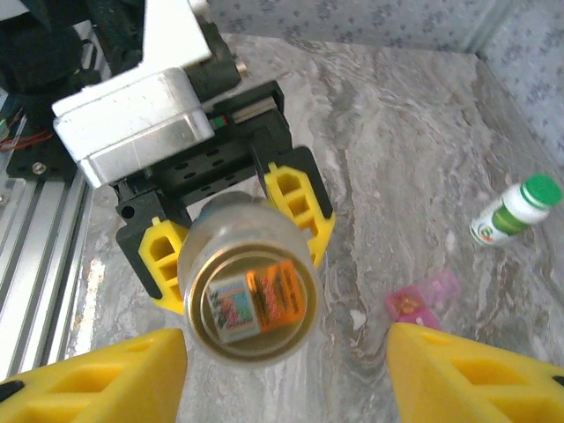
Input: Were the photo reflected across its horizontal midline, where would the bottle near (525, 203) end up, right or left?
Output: Right
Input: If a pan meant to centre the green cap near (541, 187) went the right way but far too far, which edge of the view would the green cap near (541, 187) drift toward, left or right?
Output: Left
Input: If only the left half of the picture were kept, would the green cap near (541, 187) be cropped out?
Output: Yes
